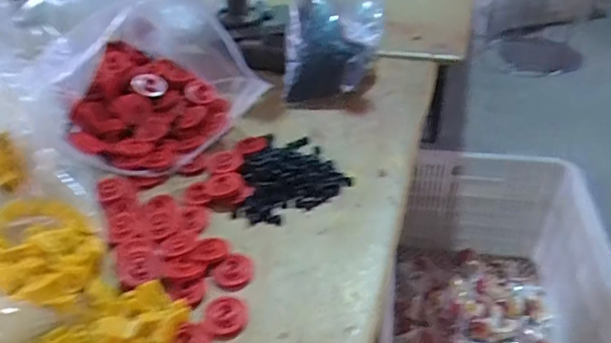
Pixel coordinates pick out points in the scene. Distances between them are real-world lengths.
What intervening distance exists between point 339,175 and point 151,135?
200mm

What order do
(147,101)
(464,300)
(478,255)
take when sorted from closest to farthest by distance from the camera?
(147,101) → (464,300) → (478,255)

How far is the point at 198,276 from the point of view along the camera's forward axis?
1.312 ft

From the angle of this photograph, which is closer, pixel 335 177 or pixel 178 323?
pixel 178 323

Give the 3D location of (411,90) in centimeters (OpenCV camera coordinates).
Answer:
(13.3, -10.1, 64.3)

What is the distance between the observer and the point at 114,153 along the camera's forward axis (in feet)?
1.658

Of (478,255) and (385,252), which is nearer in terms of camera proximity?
(385,252)

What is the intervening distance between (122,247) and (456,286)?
1006 millimetres

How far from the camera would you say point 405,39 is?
71.1 cm

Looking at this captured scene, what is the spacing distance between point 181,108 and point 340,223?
233 mm

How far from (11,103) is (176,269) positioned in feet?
0.764

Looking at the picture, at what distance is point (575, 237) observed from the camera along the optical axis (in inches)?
47.58

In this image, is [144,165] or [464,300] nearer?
[144,165]

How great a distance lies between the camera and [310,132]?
21.99 inches

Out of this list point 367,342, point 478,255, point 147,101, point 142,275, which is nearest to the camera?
point 367,342

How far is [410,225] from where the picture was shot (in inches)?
54.40

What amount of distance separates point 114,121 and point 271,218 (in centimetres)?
20.5

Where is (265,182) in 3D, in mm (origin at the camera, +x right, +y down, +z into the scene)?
(-37, 10, 477)

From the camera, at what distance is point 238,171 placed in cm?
49.6

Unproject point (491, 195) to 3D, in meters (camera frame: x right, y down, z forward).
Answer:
(0.467, 0.061, 1.296)

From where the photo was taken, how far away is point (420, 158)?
1.238 meters

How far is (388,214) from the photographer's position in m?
0.454

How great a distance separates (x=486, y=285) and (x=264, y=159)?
96.3 cm
